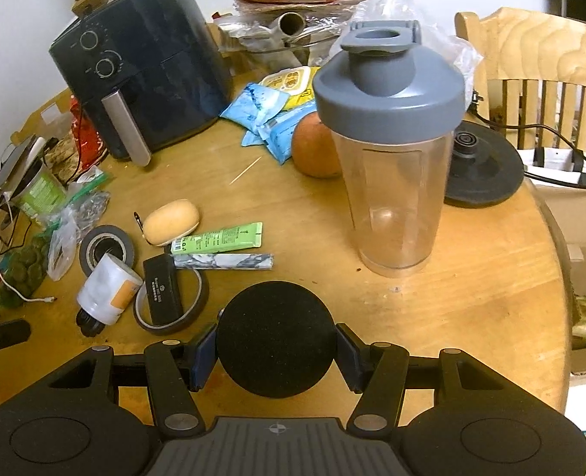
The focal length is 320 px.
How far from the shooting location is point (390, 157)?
17.2 cm

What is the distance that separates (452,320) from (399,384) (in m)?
0.20

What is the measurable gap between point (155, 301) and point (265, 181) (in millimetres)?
197

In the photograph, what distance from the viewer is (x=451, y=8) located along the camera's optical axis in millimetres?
600

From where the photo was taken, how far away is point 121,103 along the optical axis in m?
0.39

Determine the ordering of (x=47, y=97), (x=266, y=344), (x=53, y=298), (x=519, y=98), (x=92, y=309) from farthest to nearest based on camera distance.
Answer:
(x=47, y=97) → (x=519, y=98) → (x=53, y=298) → (x=92, y=309) → (x=266, y=344)

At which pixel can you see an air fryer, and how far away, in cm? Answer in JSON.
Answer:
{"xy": [142, 65], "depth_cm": 40.4}

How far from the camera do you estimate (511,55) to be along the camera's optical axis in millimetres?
351

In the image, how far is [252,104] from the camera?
1.546 feet

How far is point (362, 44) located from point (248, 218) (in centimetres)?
26.5

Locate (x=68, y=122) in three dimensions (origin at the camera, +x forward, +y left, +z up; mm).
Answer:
(733, 650, 350)

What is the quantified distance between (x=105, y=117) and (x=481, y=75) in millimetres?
598

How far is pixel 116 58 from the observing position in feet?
1.24

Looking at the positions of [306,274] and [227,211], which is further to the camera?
[227,211]

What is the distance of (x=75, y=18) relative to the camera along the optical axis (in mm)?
363

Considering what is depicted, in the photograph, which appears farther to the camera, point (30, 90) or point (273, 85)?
point (30, 90)

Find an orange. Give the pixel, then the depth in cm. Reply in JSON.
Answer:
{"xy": [311, 150], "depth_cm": 34.3}

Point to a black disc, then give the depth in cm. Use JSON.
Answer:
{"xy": [275, 340], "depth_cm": 12.4}

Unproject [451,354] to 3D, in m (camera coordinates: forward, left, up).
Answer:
(0.085, -0.049, -0.034)

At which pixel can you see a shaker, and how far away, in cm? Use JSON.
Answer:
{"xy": [390, 147], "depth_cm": 16.4}

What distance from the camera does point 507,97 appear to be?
0.40 meters
